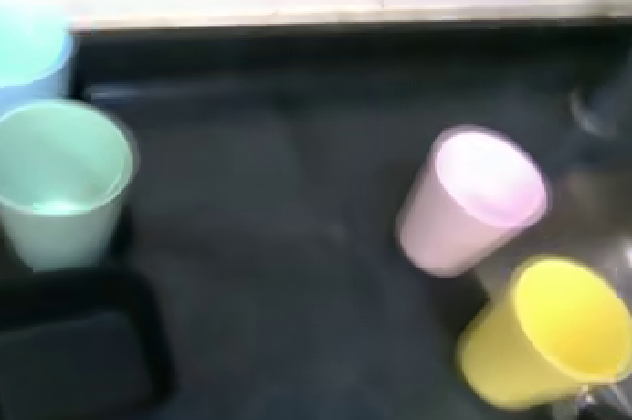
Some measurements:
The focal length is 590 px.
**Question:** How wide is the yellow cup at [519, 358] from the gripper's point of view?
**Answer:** 10.6 cm

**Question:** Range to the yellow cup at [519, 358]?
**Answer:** 34.5 cm

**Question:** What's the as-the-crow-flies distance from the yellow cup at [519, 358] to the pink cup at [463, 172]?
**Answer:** 14.3 cm

